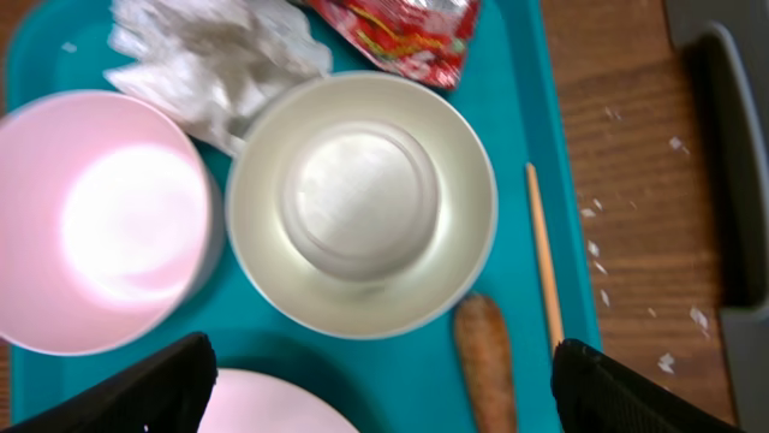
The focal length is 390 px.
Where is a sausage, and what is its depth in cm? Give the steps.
Position in the image: (482, 338)
Endpoints: (462, 370), (511, 358)
Apparent span = √((511 - 462)² + (370 - 358)²) = 50 px
Physical span ≈ 2.5 cm
Depth = focal length · physical span / apparent span = 390 · 2.5 / 50 = 19.5 cm
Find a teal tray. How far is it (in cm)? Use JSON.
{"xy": [388, 379], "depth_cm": 21.1}
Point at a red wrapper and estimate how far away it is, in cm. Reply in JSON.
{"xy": [412, 34], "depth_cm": 21.5}
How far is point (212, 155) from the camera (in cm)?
22.7
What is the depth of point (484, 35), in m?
0.230
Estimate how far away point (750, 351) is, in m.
0.199
